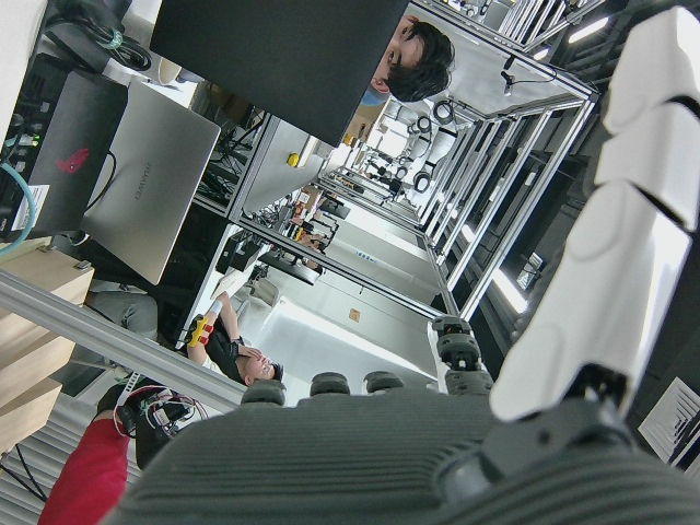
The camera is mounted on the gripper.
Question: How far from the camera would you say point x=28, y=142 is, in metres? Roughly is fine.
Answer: 0.67

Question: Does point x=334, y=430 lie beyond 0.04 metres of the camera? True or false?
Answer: true

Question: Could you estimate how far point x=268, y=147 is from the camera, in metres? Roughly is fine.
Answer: 2.17

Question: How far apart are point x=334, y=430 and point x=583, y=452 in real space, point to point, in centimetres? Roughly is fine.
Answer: 3

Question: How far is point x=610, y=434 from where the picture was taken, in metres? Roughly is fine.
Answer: 0.06

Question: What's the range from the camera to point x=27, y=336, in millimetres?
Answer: 807

